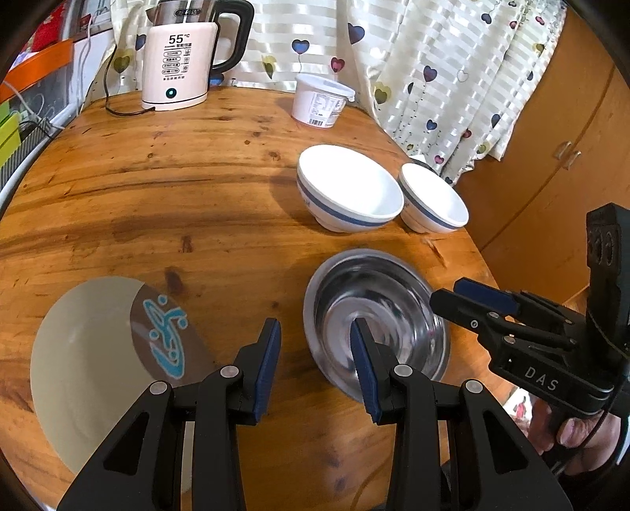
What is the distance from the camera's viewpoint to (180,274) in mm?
178

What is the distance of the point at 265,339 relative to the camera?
0.327 ft

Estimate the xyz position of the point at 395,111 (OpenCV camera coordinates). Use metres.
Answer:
(0.265, -0.492, 0.634)

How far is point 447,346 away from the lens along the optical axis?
169mm

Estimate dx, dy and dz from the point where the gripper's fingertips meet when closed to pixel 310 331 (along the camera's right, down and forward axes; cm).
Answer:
(-0.1, 0.8, 1.5)

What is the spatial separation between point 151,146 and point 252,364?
336mm

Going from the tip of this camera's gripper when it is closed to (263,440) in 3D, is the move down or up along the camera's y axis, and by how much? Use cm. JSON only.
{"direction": "down", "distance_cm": 8.6}

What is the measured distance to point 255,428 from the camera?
0.133 meters

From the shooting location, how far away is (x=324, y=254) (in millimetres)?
237

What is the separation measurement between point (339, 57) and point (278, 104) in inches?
11.12

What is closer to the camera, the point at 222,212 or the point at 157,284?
the point at 157,284

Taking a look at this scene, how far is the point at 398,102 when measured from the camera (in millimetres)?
602

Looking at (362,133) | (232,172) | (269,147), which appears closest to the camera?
(232,172)

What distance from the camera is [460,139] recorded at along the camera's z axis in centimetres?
75.3

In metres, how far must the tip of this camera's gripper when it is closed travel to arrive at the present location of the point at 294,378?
0.061

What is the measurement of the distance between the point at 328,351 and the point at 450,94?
97.2cm

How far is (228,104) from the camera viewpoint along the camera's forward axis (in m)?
0.385

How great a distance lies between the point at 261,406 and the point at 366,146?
18.58 inches

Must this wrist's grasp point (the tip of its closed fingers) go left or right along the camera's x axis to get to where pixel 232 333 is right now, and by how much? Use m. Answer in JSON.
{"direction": "left", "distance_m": 0.060}

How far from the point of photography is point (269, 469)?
11.8cm

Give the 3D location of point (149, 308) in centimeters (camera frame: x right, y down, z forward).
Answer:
(-10.4, 2.9, 12.6)

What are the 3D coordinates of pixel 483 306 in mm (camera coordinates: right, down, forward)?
(106, 27, 122)

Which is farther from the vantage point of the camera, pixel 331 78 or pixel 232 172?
pixel 331 78

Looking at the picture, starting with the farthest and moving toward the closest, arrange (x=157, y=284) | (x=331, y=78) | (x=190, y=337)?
(x=331, y=78), (x=157, y=284), (x=190, y=337)

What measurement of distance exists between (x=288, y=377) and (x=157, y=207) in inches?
8.00

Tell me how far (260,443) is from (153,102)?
1.725 feet
